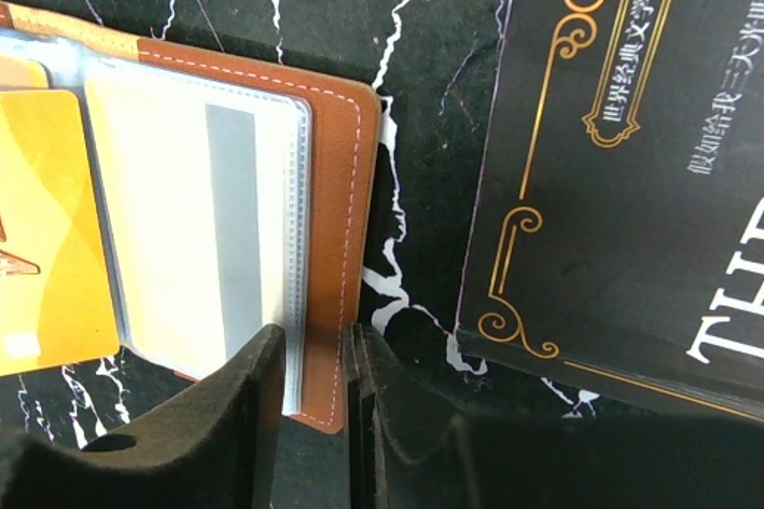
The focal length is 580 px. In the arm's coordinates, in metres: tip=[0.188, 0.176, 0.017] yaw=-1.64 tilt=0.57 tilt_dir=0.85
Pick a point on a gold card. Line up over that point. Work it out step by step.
Gold card: pixel (0, 158)
Going straight down, the gripper lands at: (315, 331)
Error right in the image ≈ -0.074 m
Error up in the image ≈ 0.042 m
Image right, in the arm's axes = (cos(yaw), sin(yaw)) = (cos(-1.64), sin(-1.64)) = (-0.069, -0.998)
Image up, in the arm's axes = (-sin(yaw), cos(yaw)) = (0.998, -0.069)
Move = error right × image right + error up × image up = -0.074 × (-0.069, -0.998) + 0.042 × (0.998, -0.069) = (0.047, 0.071) m
Goal = tip + move = (0.188, 0.176) + (0.047, 0.071) = (0.235, 0.247) m
Distance to move = √(0.047² + 0.071²) = 0.085 m
Already lined up (within 0.02 m)? 0.085 ≥ 0.02, so no
